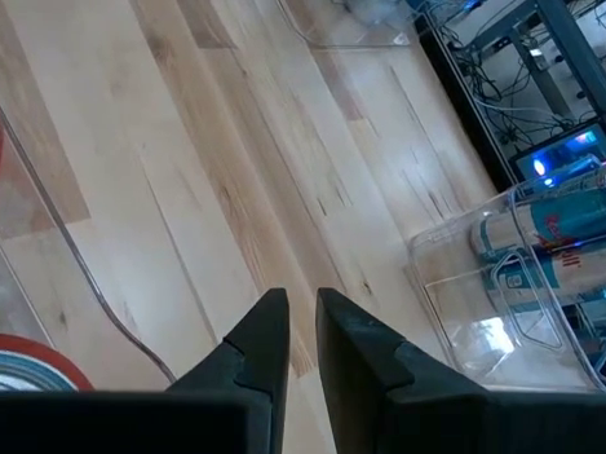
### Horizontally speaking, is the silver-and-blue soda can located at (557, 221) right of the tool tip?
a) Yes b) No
a) Yes

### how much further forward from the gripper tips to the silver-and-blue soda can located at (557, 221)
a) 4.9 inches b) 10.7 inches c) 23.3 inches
b) 10.7 inches

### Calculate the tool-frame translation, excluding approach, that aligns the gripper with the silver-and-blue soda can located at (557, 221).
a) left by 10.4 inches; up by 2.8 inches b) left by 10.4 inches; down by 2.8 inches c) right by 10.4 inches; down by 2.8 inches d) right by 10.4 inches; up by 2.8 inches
c) right by 10.4 inches; down by 2.8 inches

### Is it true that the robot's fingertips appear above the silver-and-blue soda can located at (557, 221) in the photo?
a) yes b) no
b) no

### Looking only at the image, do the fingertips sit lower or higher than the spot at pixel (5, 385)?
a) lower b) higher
b) higher

